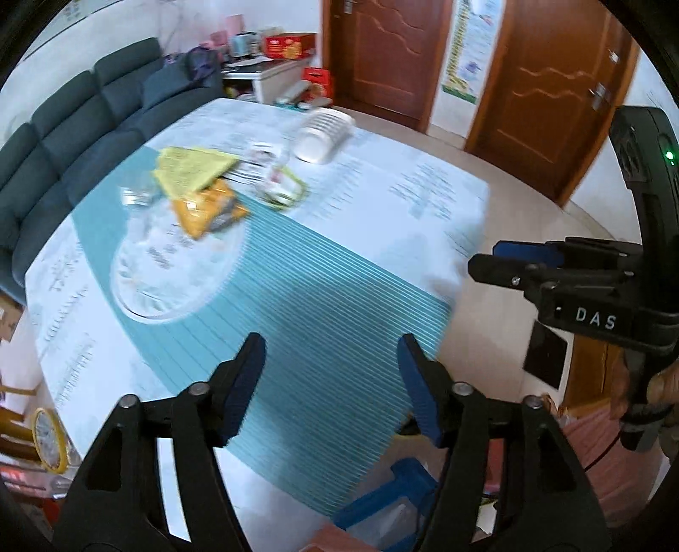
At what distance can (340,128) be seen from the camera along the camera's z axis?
1.162 ft

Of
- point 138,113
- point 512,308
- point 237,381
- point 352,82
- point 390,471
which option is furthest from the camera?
point 352,82

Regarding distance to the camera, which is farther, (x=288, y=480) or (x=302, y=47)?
(x=302, y=47)

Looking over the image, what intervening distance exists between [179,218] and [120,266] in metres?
0.113

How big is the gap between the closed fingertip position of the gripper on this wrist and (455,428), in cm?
7.8

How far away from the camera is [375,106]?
2.004 meters

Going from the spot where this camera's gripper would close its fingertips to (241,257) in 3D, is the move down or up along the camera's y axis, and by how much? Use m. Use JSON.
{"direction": "up", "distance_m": 0.053}

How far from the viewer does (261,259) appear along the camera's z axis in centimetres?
27.6

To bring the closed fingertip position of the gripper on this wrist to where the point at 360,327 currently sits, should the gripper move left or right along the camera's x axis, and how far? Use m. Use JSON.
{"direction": "right", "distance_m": 0.026}

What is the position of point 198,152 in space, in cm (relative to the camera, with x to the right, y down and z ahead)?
(-21.2, -19.1, 34.8)

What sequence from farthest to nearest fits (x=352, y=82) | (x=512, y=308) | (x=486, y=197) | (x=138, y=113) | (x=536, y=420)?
(x=352, y=82) > (x=138, y=113) > (x=512, y=308) > (x=486, y=197) > (x=536, y=420)

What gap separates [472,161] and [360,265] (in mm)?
1859

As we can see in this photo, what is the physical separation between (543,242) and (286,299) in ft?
5.629

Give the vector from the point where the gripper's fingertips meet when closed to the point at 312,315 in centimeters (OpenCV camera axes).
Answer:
(-1.9, 0.4, 11.4)

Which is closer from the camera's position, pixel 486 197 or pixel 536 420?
pixel 536 420

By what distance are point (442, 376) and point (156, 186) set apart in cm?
45.1

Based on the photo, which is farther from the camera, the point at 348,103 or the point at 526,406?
the point at 348,103

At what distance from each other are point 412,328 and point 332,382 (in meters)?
0.090

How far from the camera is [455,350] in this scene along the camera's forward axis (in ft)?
3.109

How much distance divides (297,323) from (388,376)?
0.314 feet

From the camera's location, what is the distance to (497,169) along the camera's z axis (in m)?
1.606

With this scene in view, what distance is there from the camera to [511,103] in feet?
4.264

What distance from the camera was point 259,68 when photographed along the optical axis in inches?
56.68

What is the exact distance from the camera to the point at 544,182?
5.121ft

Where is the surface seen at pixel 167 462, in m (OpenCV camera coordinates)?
(-0.153, 0.175, 0.160)

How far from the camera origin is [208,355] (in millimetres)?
220

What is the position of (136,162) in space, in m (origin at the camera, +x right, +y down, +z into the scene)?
(-0.409, -0.232, 0.403)
